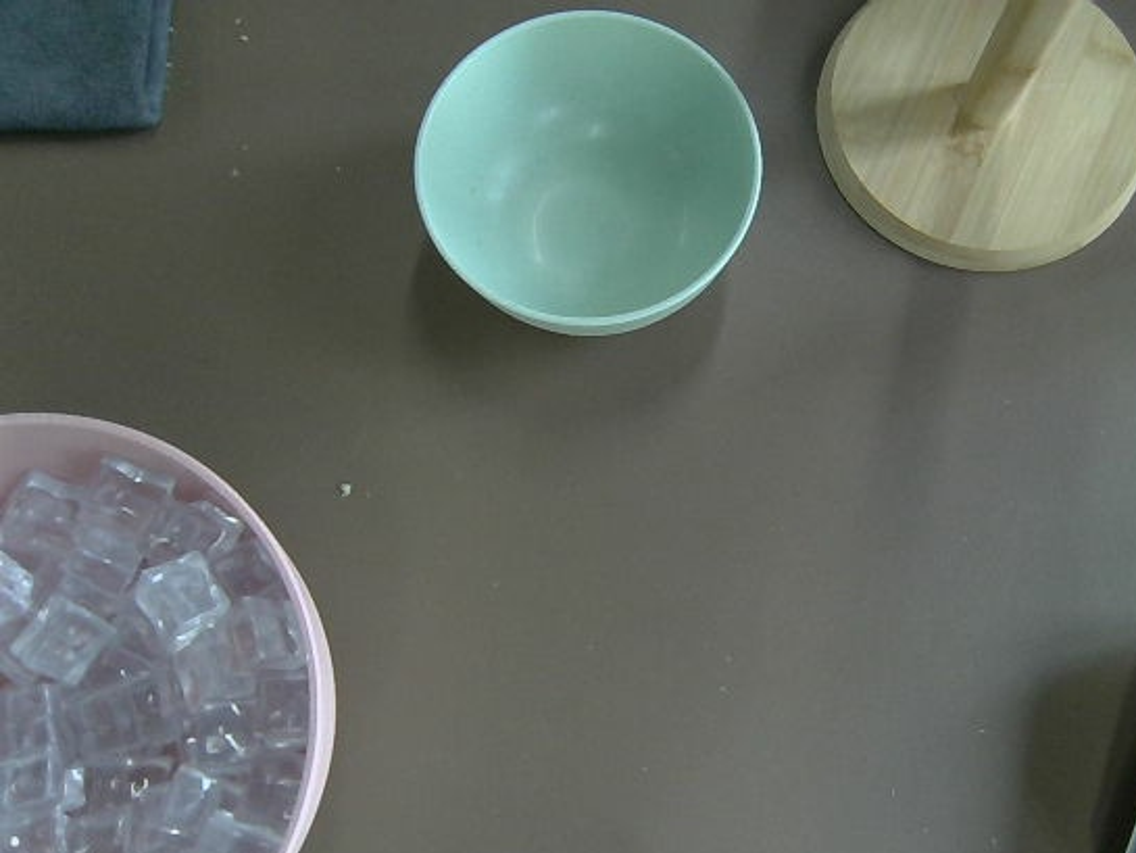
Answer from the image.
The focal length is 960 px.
Input: How wide does the pale green bowl measure in m?
Output: 0.133m
Input: What's the range from the camera to the pale green bowl in m?
Output: 0.417m
